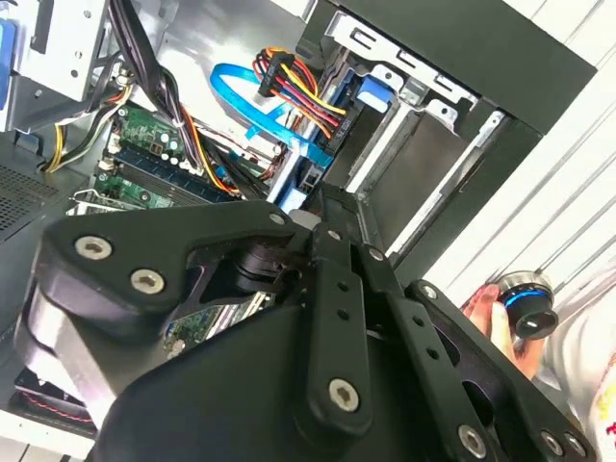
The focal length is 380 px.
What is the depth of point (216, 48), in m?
0.332
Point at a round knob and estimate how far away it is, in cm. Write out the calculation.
Location: (528, 308)
Edge pixels: (515, 271), (542, 338)
Apparent span = √((542 − 515)² + (338 − 271)²) = 72 px
Physical span ≈ 7.8 cm
Depth = focal length × physical span ÷ apparent span = 380 × 7.8 ÷ 72 = 41.2 cm
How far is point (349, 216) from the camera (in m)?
0.144
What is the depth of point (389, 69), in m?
0.191
